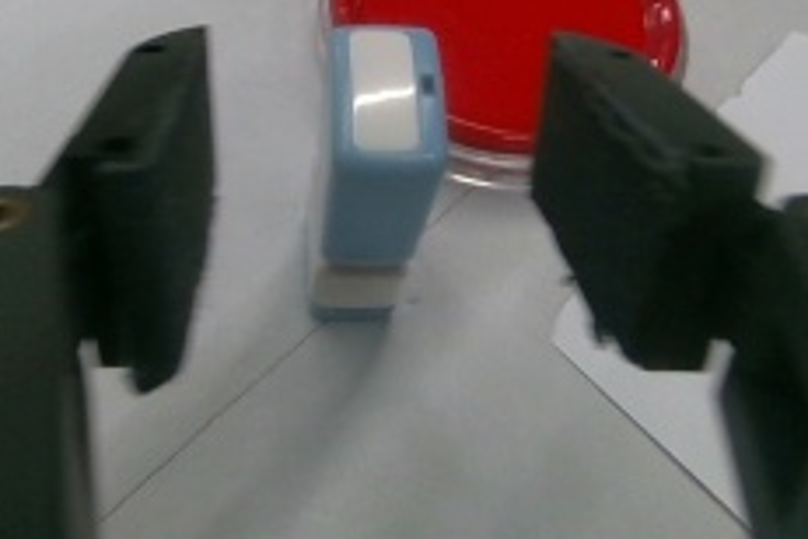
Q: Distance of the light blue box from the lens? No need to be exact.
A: 0.10 m
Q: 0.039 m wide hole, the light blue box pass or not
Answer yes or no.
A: Yes
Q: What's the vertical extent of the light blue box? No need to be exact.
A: 0.05 m
